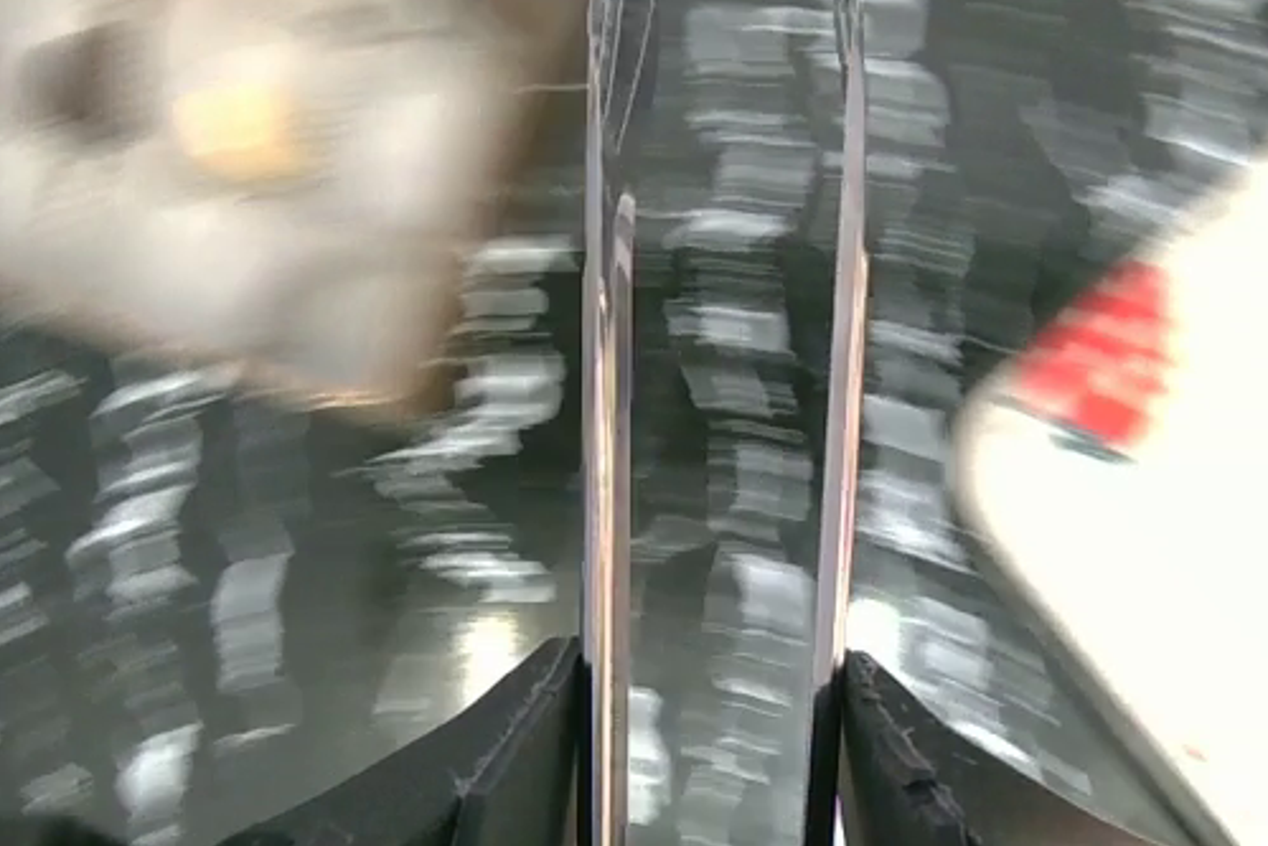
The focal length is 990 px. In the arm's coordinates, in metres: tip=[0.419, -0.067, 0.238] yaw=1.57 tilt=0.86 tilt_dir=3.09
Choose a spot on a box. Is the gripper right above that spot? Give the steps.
Box: pixel (214, 151)
Going straight down, the gripper lands at: (685, 589)
Gap right in the picture: about -0.161 m
Gap up in the picture: about 0.150 m
Picture right, in the arm's axes = (cos(yaw), sin(yaw)) = (cos(1.57), sin(1.57)) = (0.001, 1.000)
Picture up, in the arm's axes = (-sin(yaw), cos(yaw)) = (-1.000, 0.001)
Move = gap right * picture right + gap up * picture up = -0.161 * (0.001, 1.000) + 0.150 * (-1.000, 0.001) = (-0.150, -0.161) m
Target = tip + move = (0.419, -0.067) + (-0.150, -0.161) = (0.269, -0.228) m
Distance to move = sqrt((-0.150)^2 + (-0.161)^2) = 0.220 m
Lined up (within 0.02 m)? 0.220 >= 0.02, so no
